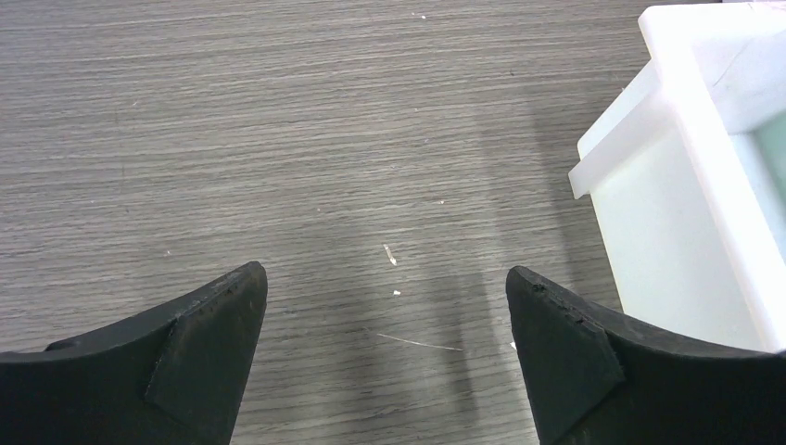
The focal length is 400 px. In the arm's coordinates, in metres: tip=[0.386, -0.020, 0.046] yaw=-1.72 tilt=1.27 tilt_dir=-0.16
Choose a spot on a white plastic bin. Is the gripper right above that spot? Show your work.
White plastic bin: at (678, 171)
Where the gripper would land: (385, 291)
Gap right in the picture ≈ 0.098 m
Gap up in the picture ≈ 0.027 m
Picture right, in the arm's axes = (cos(yaw), sin(yaw)) = (cos(-1.72), sin(-1.72)) = (-0.149, -0.989)
Picture up, in the arm's axes = (-sin(yaw), cos(yaw)) = (0.989, -0.149)
Move = gap right × picture right + gap up × picture up = 0.098 × (-0.149, -0.989) + 0.027 × (0.989, -0.149) = (0.012, -0.101) m
Target = tip + move = (0.386, -0.020) + (0.012, -0.101) = (0.398, -0.121) m
Length of the move = √(0.012² + (-0.101)²) = 0.102 m
Lined up (within 0.02 m)? 0.102 ≥ 0.02, so no
